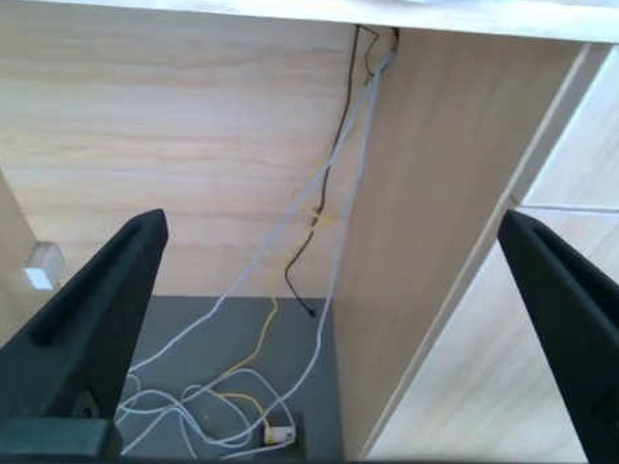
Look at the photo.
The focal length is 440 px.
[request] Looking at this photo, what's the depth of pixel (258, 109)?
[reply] 778 millimetres
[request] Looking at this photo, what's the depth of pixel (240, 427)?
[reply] 954 millimetres
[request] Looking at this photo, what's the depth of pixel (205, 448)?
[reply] 925 millimetres
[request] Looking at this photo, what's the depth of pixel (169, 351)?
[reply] 1046 millimetres
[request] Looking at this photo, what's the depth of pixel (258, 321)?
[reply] 1110 millimetres
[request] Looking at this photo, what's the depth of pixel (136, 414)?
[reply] 957 millimetres
